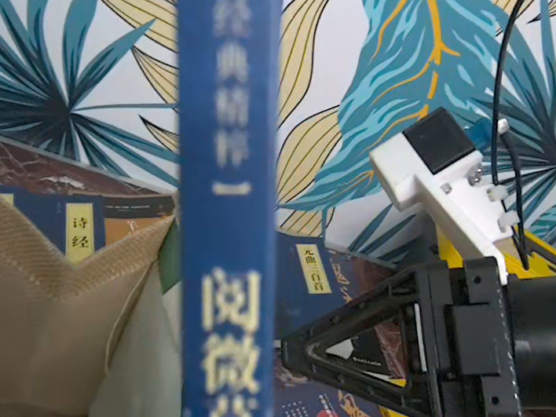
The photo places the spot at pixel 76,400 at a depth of 0.412 metres.
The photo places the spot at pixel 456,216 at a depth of 0.273 metres.
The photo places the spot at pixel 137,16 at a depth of 0.643 metres.
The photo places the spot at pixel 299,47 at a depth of 0.724 metres.
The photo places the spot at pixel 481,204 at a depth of 0.284 metres.
